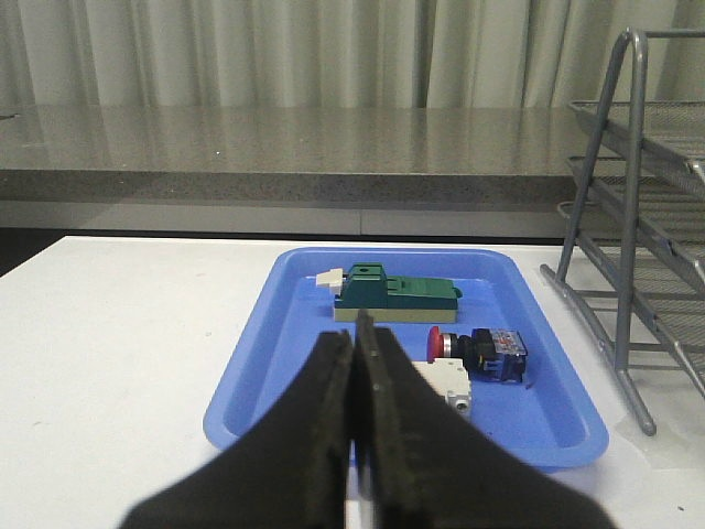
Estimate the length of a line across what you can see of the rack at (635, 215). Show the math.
True size ≈ 27.3 cm
Edges: (622, 33), (622, 389)
Size in pixels = 389 − 33 = 356 px
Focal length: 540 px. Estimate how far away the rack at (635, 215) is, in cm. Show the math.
Depth = focal length × true size ÷ size in pixels = 540 × 27.3 ÷ 356 = 41.4 cm
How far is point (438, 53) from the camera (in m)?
1.14
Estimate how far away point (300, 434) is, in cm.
7.3
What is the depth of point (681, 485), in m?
0.34
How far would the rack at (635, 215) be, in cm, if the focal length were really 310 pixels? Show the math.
Depth = focal length × true size ÷ size in pixels = 310 × 27.3 ÷ 356 = 23.8 cm
